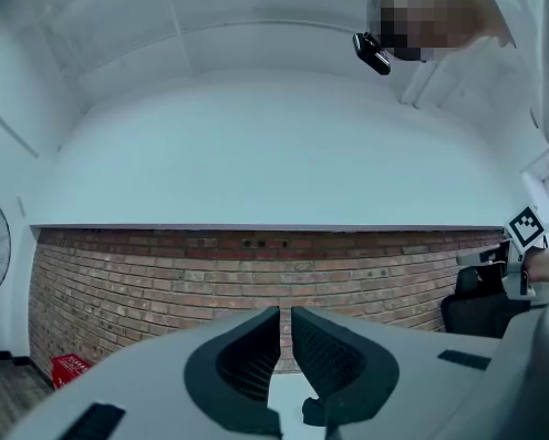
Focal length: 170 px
The additional distance from the camera to point (238, 105), beyond point (165, 313), is 377 mm.
The estimated depth of point (248, 82) from the camera is 1212 mm.
The depth of point (361, 118) is 1070 mm.
In camera coordinates, point (373, 153) has a depth of 923 mm.
Checking point (361, 183) against point (195, 131), the farther from the camera turns out to be point (195, 131).
distance from point (195, 131) to point (361, 183) is roughly 1045 mm
The distance from point (361, 118) to point (248, 82) is 979 mm.
